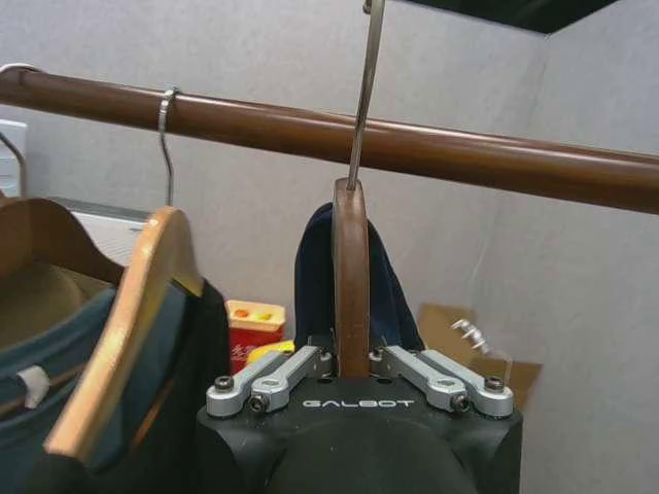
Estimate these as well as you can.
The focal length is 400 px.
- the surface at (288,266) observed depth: 209 centimeters
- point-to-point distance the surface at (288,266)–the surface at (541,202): 123 centimeters
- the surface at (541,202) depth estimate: 184 centimeters
